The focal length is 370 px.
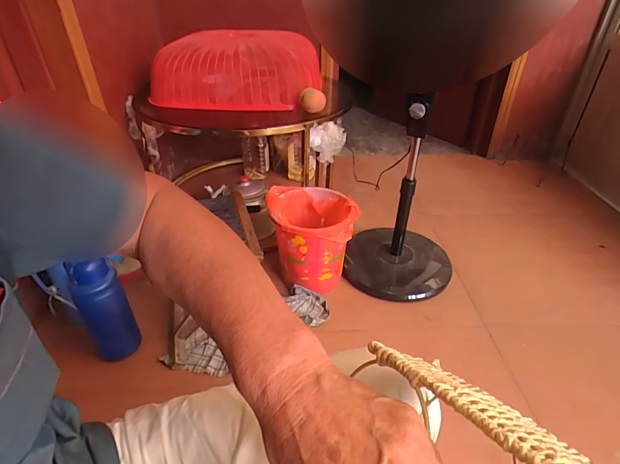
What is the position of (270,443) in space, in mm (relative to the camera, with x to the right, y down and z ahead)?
(-24, 131, 231)

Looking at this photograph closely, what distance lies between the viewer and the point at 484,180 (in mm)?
1753

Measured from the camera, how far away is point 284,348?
254 mm

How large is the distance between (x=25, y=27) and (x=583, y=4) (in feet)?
7.259

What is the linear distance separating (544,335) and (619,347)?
0.178m

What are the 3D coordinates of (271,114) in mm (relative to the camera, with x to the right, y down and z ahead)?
(-117, -361, 1147)

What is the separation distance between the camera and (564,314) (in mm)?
1098

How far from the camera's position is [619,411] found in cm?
85.7

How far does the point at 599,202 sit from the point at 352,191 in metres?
1.036

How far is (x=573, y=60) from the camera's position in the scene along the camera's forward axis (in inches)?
76.80

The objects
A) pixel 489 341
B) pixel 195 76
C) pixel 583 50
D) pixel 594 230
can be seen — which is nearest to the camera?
pixel 489 341

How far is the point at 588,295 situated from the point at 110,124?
4.890 ft

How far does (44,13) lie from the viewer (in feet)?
2.875

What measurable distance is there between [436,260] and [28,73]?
133.3 centimetres

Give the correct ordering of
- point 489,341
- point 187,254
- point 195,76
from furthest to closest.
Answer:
point 195,76
point 489,341
point 187,254

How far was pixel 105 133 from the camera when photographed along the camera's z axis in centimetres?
101.7

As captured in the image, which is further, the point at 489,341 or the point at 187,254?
the point at 489,341

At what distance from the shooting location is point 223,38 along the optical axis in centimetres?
124.5

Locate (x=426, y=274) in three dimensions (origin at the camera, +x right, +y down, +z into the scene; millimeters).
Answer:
(415, 152, 1328)

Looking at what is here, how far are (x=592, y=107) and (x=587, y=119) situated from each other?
2.22 inches

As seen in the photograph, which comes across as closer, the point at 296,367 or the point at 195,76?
the point at 296,367

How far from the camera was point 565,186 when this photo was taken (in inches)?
65.94

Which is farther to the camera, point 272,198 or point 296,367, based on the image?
point 272,198
